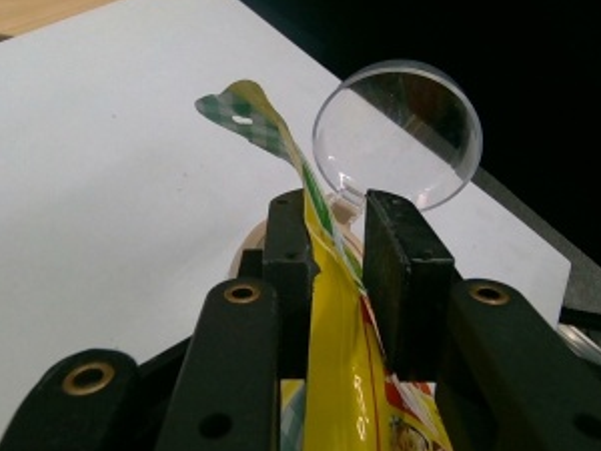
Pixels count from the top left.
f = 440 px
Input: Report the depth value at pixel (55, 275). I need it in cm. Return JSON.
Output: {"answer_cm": 26}
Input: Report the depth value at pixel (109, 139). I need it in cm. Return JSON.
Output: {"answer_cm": 32}
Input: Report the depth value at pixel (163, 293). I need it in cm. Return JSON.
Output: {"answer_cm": 28}
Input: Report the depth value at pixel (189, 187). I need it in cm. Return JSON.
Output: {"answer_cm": 33}
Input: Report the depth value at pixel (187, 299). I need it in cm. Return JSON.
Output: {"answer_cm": 28}
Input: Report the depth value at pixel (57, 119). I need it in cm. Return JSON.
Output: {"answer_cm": 32}
